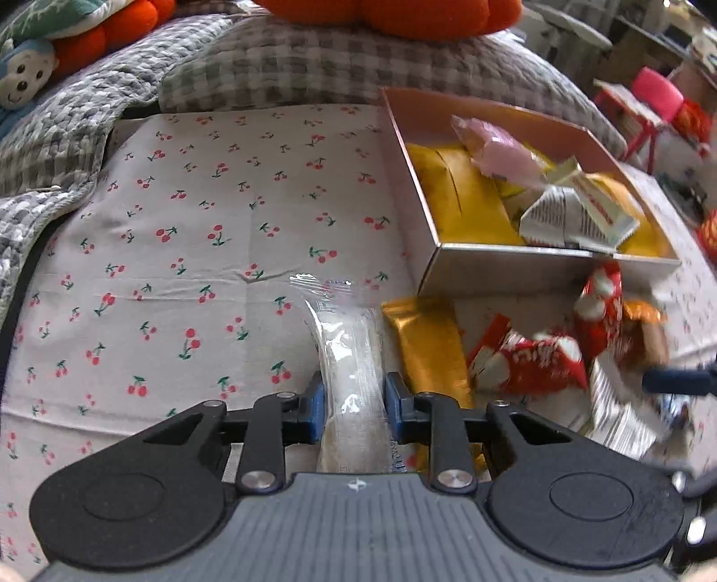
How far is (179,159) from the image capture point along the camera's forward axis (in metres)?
0.251

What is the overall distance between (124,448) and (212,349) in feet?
0.376

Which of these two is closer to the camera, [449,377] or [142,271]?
[449,377]

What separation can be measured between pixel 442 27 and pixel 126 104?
330mm

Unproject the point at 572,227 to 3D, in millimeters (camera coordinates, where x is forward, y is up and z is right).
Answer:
(173, 48, 136)

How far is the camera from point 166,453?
0.061 m

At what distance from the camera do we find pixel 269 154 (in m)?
0.261

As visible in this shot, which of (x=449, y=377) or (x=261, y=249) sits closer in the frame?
(x=449, y=377)

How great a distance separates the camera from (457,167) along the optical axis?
198 millimetres

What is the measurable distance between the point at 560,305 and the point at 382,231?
0.445ft

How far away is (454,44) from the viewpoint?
0.299 metres

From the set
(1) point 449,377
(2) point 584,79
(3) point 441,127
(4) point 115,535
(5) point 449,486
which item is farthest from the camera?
(2) point 584,79

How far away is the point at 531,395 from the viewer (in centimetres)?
16.9

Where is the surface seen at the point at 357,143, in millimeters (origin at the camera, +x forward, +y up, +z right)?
(269, 141, 2)

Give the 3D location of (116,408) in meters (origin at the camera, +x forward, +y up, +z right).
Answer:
(0.146, -0.059, -0.135)

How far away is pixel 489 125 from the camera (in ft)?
0.674

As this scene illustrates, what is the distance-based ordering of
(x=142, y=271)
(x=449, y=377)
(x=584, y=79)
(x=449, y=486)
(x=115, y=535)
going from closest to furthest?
(x=115, y=535) < (x=449, y=486) < (x=449, y=377) < (x=142, y=271) < (x=584, y=79)

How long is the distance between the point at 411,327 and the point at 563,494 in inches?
5.27

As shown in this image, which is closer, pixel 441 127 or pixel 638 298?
pixel 638 298

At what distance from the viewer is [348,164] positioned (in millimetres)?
254

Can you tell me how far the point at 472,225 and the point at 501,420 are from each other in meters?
0.131

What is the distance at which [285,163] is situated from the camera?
25.4cm

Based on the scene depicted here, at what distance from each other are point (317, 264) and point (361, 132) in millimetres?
157
